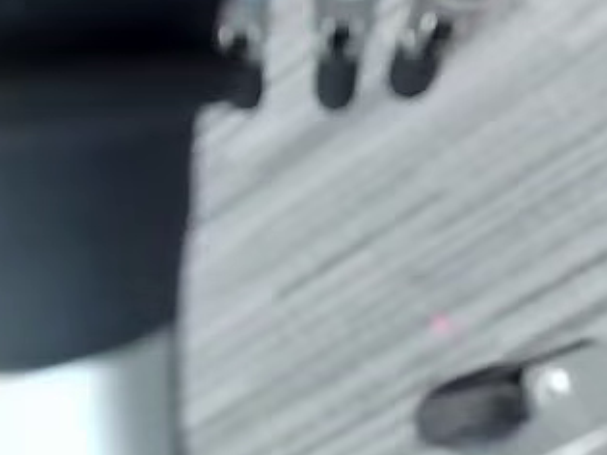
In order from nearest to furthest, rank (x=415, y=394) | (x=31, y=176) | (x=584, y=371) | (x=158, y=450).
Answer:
1. (x=31, y=176)
2. (x=158, y=450)
3. (x=584, y=371)
4. (x=415, y=394)

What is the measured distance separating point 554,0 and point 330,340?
0.415 metres

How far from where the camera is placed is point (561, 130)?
59.7 cm

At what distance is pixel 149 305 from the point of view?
71 millimetres

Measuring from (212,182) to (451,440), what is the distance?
364 millimetres

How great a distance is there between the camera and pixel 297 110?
2.154 feet

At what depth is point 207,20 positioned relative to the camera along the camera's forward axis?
0.054 m

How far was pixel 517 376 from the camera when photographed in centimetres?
53.5

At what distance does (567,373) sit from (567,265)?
1.200ft

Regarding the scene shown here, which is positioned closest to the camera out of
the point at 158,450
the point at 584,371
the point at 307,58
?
the point at 158,450

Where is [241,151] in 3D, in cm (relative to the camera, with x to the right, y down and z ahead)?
(-7.0, -8.8, 66.0)

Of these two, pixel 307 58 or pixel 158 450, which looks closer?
pixel 158 450

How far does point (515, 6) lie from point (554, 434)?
1.792 ft

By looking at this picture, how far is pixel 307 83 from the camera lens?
660 millimetres

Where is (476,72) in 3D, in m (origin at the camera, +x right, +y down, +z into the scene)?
(0.179, -0.162, 0.624)

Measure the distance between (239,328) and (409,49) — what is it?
506 mm

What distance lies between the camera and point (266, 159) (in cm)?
65.4

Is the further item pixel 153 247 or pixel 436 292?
pixel 436 292

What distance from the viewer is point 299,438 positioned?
0.594 meters

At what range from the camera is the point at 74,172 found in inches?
2.28

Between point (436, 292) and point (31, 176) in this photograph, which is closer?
point (31, 176)

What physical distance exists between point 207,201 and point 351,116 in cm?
18.6

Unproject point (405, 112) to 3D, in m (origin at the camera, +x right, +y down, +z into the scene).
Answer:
(0.108, -0.123, 0.633)
